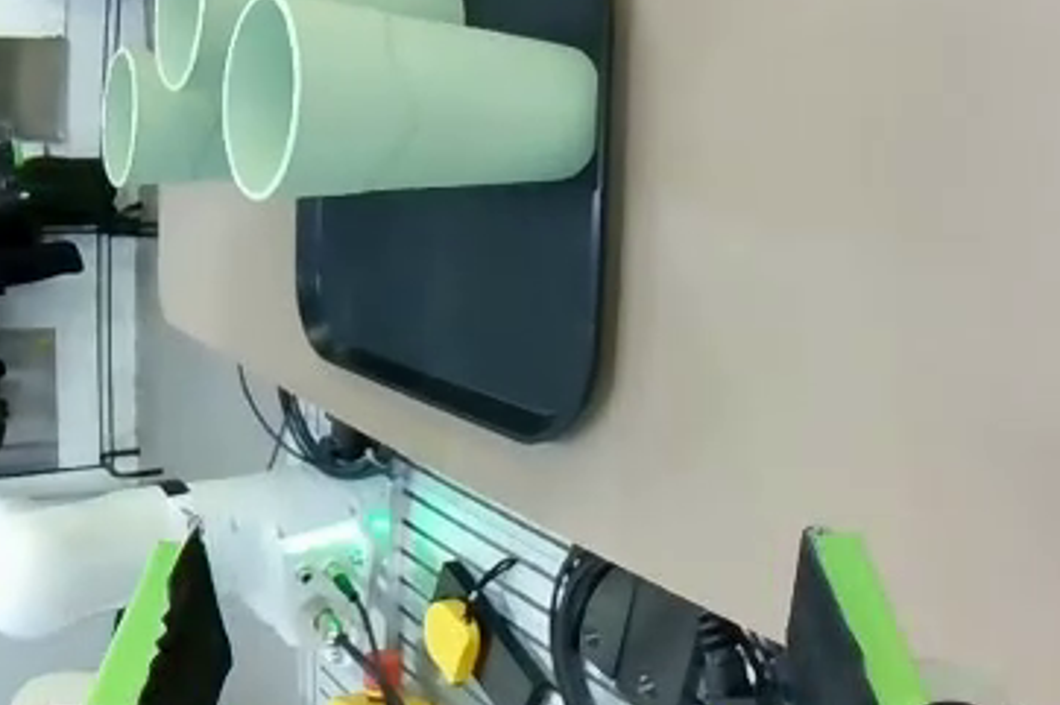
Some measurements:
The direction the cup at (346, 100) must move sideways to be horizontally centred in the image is right.
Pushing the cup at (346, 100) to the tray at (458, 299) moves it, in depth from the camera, farther
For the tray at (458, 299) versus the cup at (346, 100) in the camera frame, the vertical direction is down.
